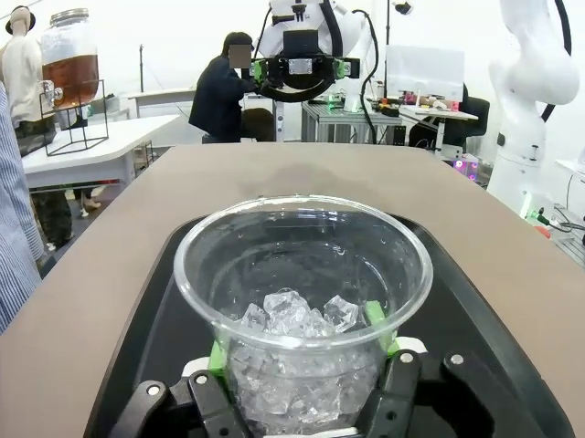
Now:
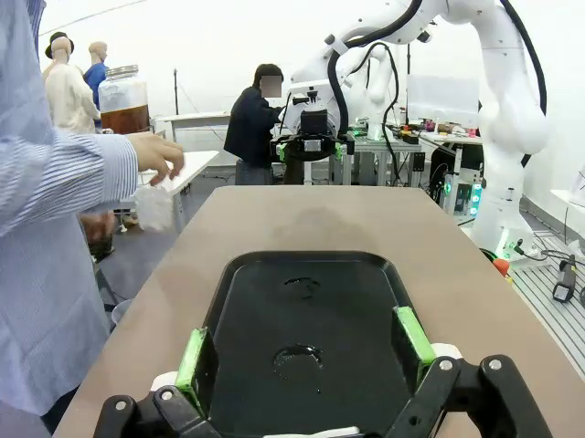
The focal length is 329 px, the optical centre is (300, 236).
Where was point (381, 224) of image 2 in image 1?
[389, 182]
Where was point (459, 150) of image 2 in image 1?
[441, 124]
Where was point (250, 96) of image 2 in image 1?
[218, 65]
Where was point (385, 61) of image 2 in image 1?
[364, 29]
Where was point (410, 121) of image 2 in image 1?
[389, 96]
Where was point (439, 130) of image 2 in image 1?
[420, 103]
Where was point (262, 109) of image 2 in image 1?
[231, 79]
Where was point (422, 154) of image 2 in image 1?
[403, 128]
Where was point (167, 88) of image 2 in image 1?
[132, 65]
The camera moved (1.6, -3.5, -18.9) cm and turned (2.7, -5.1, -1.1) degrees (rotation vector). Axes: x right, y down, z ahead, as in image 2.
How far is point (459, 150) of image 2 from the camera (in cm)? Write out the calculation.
Same point in image 1: (441, 124)
Lens distortion: too large to triangulate
Estimated depth ≈ 251.1 cm
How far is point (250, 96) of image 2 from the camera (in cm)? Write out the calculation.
Same point in image 1: (218, 65)
Lens distortion: too large to triangulate
Estimated depth ≈ 233.8 cm
